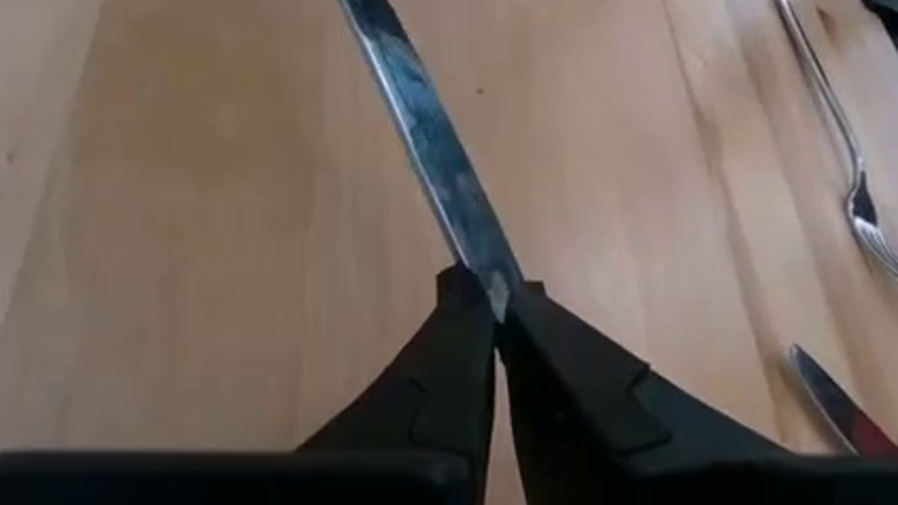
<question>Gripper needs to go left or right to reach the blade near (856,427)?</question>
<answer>right</answer>
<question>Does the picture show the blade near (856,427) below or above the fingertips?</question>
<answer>below</answer>
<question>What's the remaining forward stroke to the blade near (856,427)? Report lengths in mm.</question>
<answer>71</answer>
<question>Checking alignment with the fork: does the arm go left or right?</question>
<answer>right</answer>
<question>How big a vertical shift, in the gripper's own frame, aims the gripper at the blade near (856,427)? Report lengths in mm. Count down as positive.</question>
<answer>82</answer>
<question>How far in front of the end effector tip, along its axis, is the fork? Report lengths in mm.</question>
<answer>164</answer>
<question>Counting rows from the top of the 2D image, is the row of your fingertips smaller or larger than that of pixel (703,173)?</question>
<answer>larger</answer>
